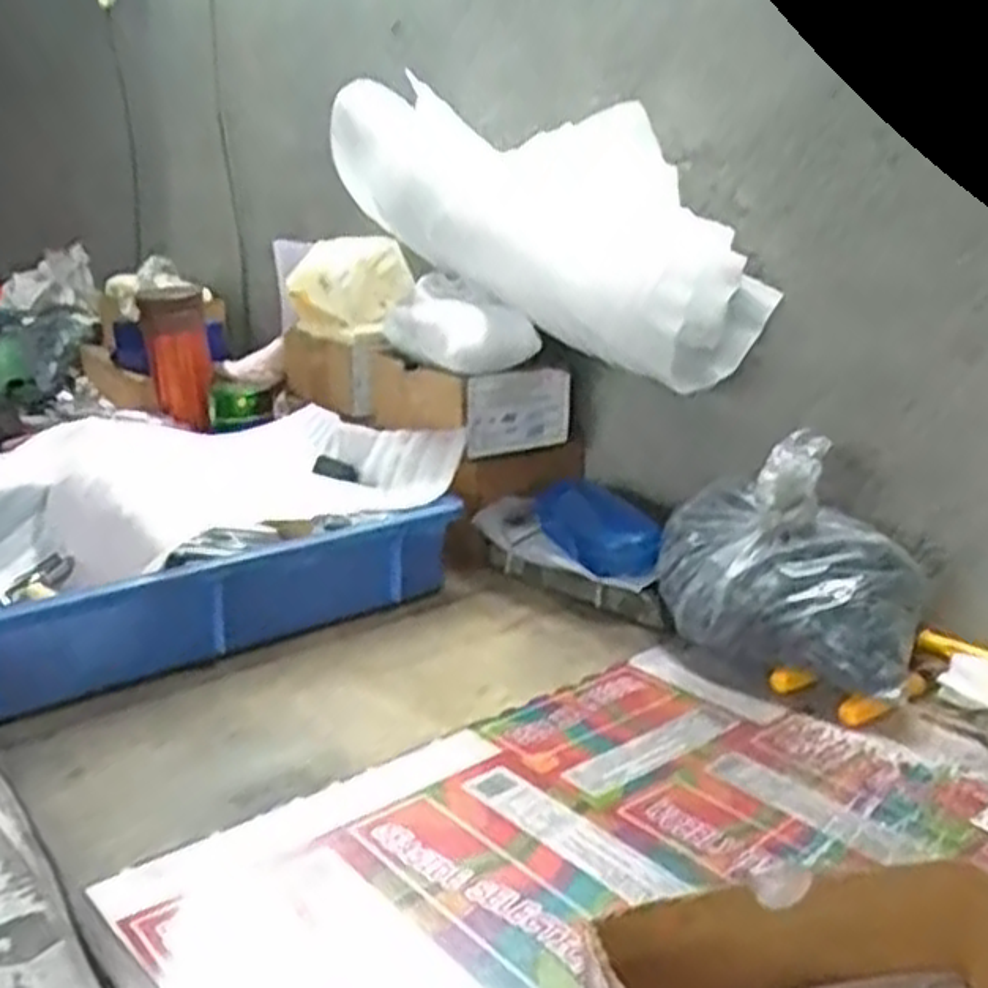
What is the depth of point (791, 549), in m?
0.633
